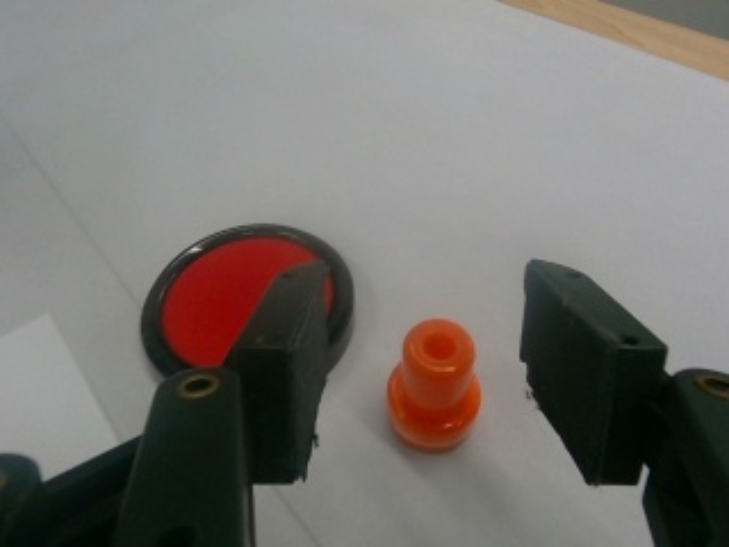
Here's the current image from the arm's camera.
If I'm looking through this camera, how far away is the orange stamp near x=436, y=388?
12.1 cm.
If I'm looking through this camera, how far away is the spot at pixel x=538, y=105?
25.4 cm.
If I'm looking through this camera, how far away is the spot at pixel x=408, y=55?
29.4 cm.
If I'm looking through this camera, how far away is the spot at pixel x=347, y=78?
28.0 cm.
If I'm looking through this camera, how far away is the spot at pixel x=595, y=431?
7.3 cm.
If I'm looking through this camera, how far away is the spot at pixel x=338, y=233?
19.9 cm.
